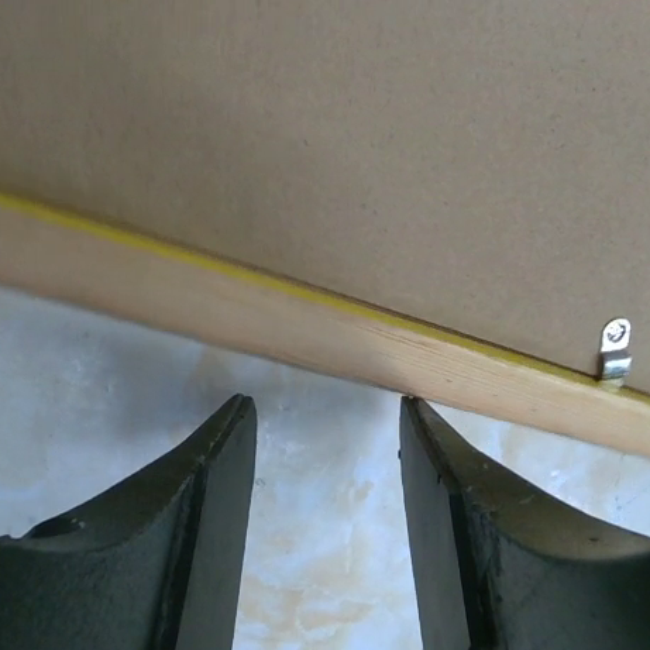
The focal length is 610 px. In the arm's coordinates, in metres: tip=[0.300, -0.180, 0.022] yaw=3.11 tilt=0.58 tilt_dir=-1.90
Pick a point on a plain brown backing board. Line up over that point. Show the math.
Plain brown backing board: at (526, 165)
Where the gripper would land: (321, 397)
Error right in the image ≈ 0.051 m
Error up in the image ≈ 0.058 m
Image right, in the arm's axes = (cos(yaw), sin(yaw)) = (cos(3.11), sin(3.11)) = (-1.000, 0.032)
Image up, in the arm's axes = (-sin(yaw), cos(yaw)) = (-0.032, -1.000)
Move = error right × image right + error up × image up = 0.051 × (-1.000, 0.032) + 0.058 × (-0.032, -1.000) = (-0.053, -0.056) m
Target = tip + move = (0.300, -0.180) + (-0.053, -0.056) = (0.247, -0.236) m
Length of the move = √((-0.053)² + (-0.056)²) = 0.077 m
Lined up before moving (within 0.02 m)? 0.077 ≥ 0.02, so no
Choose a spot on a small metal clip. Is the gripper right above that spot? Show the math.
Small metal clip: at (618, 330)
Where the gripper would land: (321, 397)
Error right in the image ≈ 0.087 m
Error up in the image ≈ 0.012 m
Image right, in the arm's axes = (cos(yaw), sin(yaw)) = (cos(3.11), sin(3.11)) = (-1.000, 0.032)
Image up, in the arm's axes = (-sin(yaw), cos(yaw)) = (-0.032, -1.000)
Move = error right × image right + error up × image up = 0.087 × (-1.000, 0.032) + 0.012 × (-0.032, -1.000) = (-0.087, -0.009) m
Target = tip + move = (0.300, -0.180) + (-0.087, -0.009) = (0.213, -0.189) m
Length of the move = √((-0.087)² + (-0.009)²) = 0.087 m
Lined up (within 0.02 m)? 0.087 ≥ 0.02, so no
